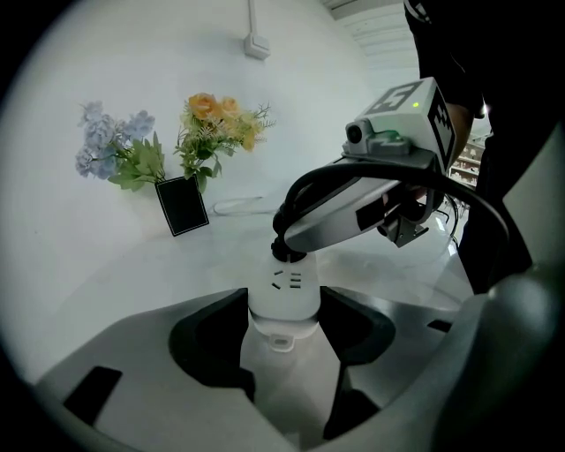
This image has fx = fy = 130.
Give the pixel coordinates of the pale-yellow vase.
Not in this picture
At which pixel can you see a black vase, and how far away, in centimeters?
(182, 206), 24.6 centimeters
